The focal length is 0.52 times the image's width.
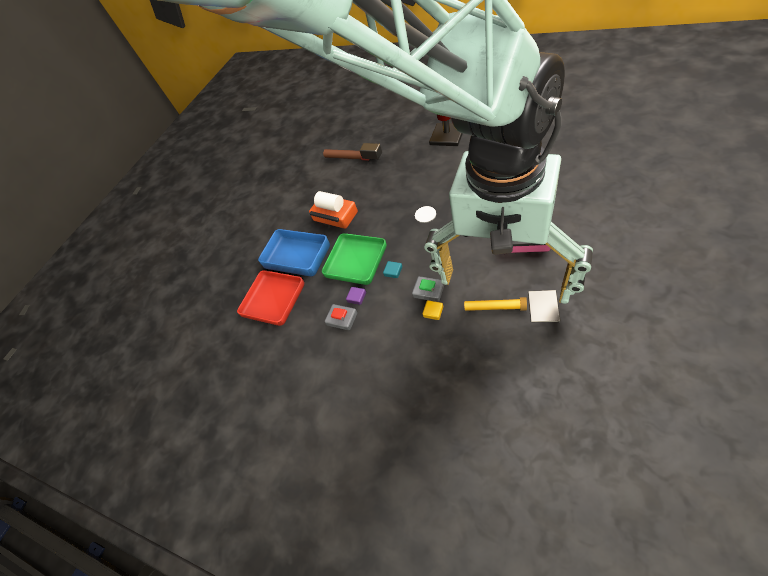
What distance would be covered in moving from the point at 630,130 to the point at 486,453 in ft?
2.374

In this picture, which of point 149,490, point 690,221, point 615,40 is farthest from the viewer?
point 615,40

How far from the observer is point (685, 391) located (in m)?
0.561

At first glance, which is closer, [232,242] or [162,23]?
[232,242]

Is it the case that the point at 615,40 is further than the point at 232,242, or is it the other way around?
the point at 615,40

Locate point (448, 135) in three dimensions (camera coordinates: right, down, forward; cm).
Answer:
(15.0, -35.6, 95.9)

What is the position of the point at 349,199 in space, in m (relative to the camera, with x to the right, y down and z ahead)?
(-0.078, -0.201, 0.932)

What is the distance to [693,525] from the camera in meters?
0.482

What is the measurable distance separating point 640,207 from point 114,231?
121.1 centimetres

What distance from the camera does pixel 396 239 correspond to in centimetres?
83.3

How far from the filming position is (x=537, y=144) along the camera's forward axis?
0.416 m

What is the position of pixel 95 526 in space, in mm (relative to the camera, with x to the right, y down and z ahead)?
(-449, 371, 640)

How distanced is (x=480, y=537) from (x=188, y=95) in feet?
7.729

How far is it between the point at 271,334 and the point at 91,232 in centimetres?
69.1

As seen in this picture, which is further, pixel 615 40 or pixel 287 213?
pixel 615 40

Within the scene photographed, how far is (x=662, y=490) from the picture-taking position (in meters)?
0.507

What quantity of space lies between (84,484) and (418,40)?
2.732ft

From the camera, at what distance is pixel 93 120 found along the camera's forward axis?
1906mm

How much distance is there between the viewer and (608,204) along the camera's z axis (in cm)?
76.2

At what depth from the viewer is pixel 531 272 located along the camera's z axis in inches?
28.33

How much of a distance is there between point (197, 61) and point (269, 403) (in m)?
1.871

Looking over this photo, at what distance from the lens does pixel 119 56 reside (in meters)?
1.966

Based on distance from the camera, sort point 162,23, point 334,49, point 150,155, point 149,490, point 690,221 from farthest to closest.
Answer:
point 162,23, point 150,155, point 690,221, point 149,490, point 334,49
